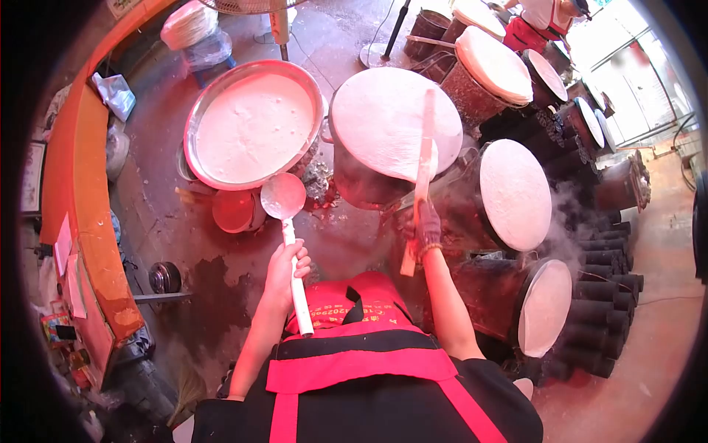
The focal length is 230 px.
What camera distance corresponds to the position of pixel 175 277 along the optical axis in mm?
972

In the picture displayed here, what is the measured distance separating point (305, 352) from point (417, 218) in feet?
1.21

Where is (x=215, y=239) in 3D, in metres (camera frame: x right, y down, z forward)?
(-0.911, 0.073, 1.137)

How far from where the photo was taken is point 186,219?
1074mm

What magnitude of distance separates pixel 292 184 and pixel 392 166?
0.24 meters

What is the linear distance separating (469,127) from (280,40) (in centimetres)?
94.9

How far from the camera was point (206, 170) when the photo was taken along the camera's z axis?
0.61 metres

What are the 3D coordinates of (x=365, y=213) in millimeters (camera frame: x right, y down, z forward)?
(-14, -83, 1346)

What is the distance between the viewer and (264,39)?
1250mm

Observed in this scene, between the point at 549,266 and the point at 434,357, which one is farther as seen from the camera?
the point at 549,266

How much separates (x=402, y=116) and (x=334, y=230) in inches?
33.54

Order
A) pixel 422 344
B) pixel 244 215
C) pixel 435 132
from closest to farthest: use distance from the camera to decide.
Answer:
1. pixel 422 344
2. pixel 435 132
3. pixel 244 215

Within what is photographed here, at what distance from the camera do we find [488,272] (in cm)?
85.9

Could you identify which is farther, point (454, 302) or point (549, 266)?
point (549, 266)

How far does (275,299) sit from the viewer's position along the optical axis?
0.32 m

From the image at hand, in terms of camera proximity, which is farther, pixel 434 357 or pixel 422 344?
pixel 422 344

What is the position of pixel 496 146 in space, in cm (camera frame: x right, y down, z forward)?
(41.1, -25.5, 60.4)

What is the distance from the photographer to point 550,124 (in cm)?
92.4

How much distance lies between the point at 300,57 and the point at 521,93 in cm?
156.8

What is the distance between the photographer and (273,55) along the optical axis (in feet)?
4.17

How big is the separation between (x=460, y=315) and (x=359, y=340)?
8.79 inches

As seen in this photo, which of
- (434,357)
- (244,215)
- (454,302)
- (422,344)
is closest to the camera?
(434,357)

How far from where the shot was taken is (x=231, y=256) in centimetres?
116.2
